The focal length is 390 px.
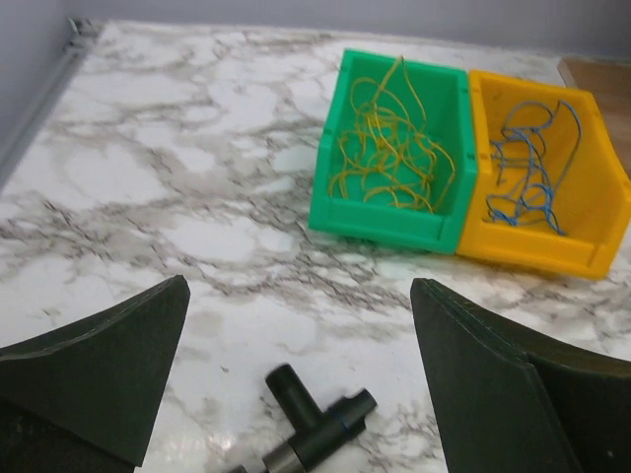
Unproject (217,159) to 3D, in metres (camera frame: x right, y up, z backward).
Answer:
(-0.101, 0.082, -0.385)

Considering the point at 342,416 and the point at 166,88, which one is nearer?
the point at 342,416

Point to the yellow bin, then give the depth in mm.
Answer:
(533, 252), 303 mm

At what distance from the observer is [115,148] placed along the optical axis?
38.3 cm

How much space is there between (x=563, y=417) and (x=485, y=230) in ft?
0.847

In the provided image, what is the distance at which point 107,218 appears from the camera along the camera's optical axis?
33.4 centimetres

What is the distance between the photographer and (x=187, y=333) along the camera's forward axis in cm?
28.1

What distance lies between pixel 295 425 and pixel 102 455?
0.164 metres

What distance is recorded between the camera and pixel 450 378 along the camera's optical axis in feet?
0.369

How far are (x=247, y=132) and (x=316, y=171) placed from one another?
14.8 centimetres

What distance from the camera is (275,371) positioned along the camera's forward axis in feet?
0.830

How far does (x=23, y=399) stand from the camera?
2.64 inches

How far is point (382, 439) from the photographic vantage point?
0.250m

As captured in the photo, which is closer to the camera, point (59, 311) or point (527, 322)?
point (59, 311)

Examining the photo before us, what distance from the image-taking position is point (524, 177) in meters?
0.397

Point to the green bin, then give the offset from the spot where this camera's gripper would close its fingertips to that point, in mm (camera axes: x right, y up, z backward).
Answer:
(385,222), offset (59, 34, -156)

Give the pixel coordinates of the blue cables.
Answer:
[533, 177]

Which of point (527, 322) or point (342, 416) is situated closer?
point (342, 416)

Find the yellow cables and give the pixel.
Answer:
[389, 148]

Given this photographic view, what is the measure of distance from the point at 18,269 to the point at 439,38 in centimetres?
58.9

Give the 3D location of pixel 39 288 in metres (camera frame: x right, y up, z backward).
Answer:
(-0.213, -0.036, -0.292)
